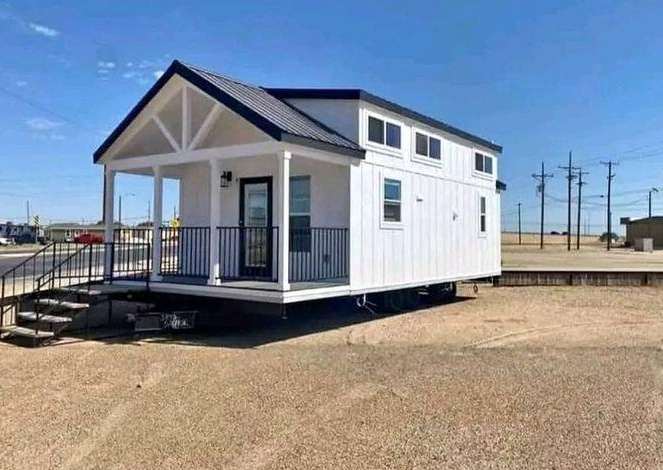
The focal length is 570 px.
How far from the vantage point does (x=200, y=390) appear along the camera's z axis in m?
6.20

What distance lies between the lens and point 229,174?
40.8ft

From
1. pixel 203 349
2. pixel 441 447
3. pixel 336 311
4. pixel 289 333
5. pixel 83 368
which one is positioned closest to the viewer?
pixel 441 447

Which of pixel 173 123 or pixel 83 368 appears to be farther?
pixel 173 123

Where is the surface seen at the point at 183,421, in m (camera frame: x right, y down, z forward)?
(-1.36, 1.71, 5.14)

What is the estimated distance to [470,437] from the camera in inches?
188

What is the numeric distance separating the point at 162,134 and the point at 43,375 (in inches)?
239

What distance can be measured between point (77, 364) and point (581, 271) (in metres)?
17.4

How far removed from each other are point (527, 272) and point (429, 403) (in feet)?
49.3

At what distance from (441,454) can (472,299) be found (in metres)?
12.2

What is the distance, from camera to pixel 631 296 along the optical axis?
16.6 m

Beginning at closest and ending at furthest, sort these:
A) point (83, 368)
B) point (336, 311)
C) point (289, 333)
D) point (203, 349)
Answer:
point (83, 368), point (203, 349), point (289, 333), point (336, 311)

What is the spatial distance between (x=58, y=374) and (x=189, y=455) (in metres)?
3.41

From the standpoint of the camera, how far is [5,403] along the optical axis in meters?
5.70

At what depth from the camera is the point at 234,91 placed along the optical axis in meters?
10.1

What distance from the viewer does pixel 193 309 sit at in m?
10.5

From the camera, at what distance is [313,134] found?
32.2 ft

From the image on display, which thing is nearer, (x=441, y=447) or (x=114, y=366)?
(x=441, y=447)

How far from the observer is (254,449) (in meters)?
4.47

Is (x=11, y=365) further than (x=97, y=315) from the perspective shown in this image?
No

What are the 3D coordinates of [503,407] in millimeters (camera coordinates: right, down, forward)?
(1711, 1716, 5633)

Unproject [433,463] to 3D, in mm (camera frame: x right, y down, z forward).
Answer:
(762, 1707, 4215)

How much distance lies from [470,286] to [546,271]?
8.87 ft
